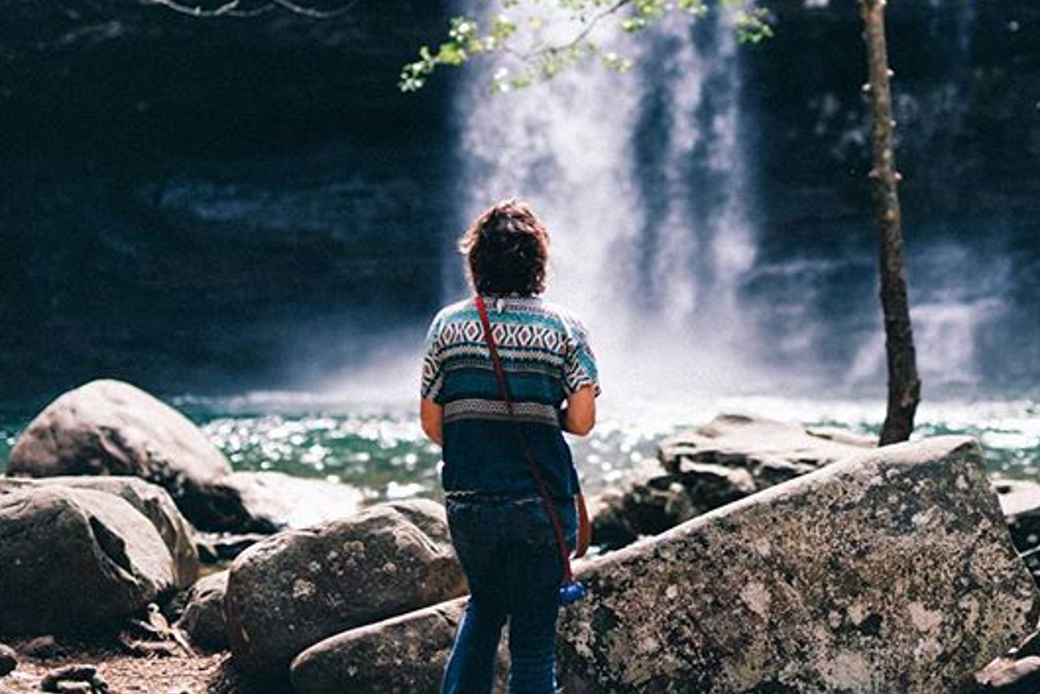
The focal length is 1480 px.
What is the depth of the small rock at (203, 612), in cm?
653.1
